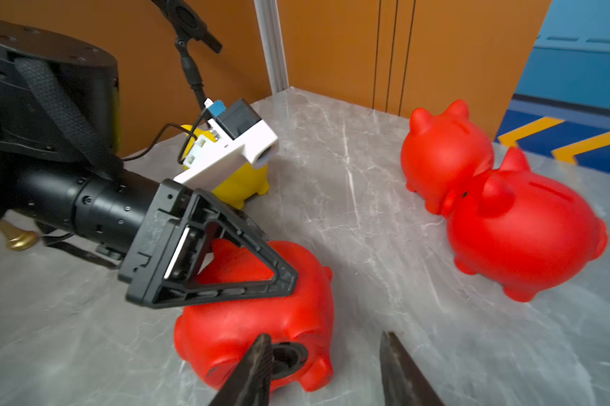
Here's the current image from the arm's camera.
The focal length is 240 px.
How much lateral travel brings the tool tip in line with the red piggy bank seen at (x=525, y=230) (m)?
Estimate: 0.160 m to the right.

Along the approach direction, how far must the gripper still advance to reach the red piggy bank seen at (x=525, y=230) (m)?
Looks like 0.106 m.

